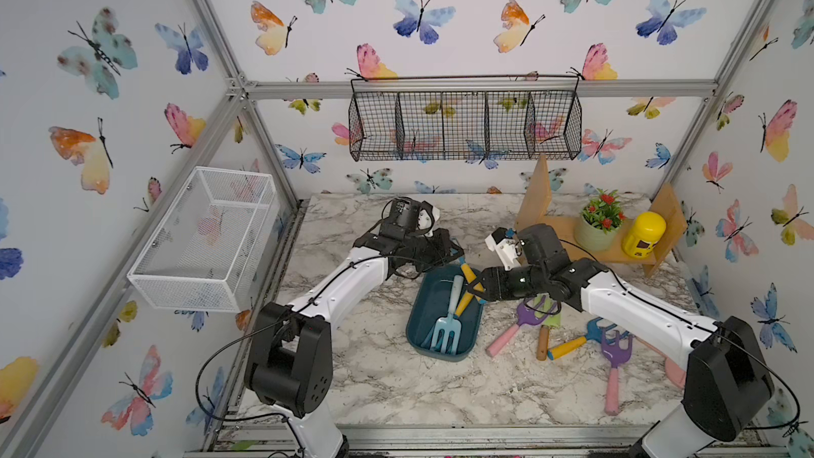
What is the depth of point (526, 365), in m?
0.90
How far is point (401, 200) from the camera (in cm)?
71.1
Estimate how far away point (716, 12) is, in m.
0.84
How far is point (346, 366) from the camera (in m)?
0.90
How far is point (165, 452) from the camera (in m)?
0.70
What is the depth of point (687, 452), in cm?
56.9
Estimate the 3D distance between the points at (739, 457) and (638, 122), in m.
0.81
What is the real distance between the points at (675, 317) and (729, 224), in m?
0.60
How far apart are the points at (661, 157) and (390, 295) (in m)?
0.89
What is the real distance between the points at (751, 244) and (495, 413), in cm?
69.5
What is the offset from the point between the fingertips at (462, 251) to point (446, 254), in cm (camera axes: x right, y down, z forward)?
-3.4, 0.1, -10.9
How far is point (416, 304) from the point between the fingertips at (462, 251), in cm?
17.7
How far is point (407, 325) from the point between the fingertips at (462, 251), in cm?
21.5
